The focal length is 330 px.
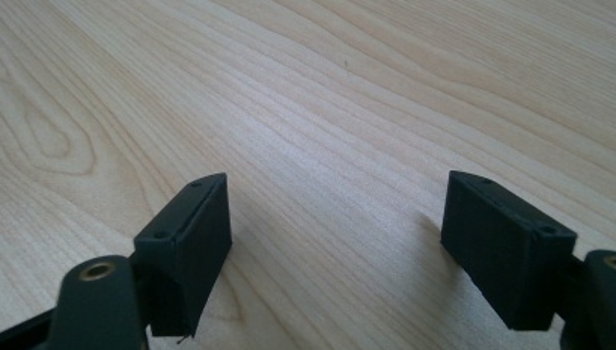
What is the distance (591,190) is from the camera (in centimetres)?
11.4

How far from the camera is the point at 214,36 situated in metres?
0.15

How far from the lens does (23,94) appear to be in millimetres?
135

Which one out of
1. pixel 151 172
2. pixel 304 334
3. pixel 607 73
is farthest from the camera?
pixel 607 73

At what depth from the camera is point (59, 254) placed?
10.2 centimetres

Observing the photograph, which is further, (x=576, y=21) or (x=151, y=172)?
(x=576, y=21)

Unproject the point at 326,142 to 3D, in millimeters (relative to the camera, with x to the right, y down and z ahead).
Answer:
(7, -12, 123)

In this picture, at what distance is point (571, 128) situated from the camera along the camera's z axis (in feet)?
0.41

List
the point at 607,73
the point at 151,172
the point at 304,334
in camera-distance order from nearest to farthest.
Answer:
the point at 304,334 → the point at 151,172 → the point at 607,73

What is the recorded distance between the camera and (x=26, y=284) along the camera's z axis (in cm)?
9.8

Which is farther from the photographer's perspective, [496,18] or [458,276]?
[496,18]

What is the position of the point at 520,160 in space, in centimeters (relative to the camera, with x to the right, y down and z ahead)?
(7.9, -0.5, 12.0)

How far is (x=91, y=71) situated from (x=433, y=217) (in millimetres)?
152

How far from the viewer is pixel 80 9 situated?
16.2 centimetres

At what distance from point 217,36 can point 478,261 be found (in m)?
0.14

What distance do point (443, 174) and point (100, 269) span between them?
106 mm

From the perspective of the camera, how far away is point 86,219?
10.8cm

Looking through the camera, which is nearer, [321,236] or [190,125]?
[321,236]

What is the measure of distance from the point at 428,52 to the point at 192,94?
106 mm

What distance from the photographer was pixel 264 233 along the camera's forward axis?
10.6cm

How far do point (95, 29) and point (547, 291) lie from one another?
19.7 cm

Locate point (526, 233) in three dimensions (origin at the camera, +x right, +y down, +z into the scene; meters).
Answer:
(0.042, 0.011, 0.062)

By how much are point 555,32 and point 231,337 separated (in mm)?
191
